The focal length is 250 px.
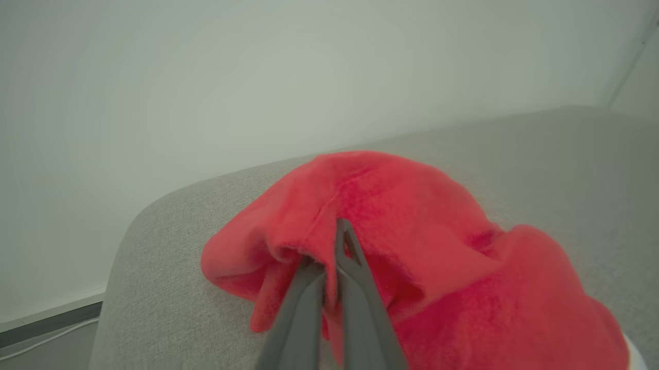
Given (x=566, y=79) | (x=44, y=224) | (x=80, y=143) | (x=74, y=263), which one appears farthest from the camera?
(x=566, y=79)

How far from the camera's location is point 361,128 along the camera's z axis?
57.3 centimetres

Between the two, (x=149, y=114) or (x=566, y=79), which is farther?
(x=566, y=79)

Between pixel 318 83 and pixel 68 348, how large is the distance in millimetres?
732

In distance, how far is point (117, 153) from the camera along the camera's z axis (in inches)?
16.51

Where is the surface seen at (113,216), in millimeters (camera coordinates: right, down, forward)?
(-409, 28, 481)

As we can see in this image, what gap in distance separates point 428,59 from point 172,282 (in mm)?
604

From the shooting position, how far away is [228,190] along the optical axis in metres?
0.286

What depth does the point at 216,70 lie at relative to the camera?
15.85 inches

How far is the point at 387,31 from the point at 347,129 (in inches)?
7.76

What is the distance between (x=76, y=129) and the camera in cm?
37.6

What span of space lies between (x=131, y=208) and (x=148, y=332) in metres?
0.417

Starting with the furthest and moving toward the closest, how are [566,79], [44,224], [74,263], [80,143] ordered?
[566,79], [74,263], [44,224], [80,143]

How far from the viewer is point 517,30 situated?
0.489 meters

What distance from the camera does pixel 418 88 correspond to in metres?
0.573

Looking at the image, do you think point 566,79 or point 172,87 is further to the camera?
point 566,79

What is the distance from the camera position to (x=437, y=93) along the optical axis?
23.70 inches

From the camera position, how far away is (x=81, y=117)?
36.9 cm

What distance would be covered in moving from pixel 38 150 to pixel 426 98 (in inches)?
28.91

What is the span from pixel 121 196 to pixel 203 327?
439 millimetres

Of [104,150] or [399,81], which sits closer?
[104,150]

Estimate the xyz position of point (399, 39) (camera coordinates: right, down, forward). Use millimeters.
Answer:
(142, -314, 483)

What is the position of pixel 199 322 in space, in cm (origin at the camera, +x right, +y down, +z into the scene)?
(-8.1, 7.7, 16.1)
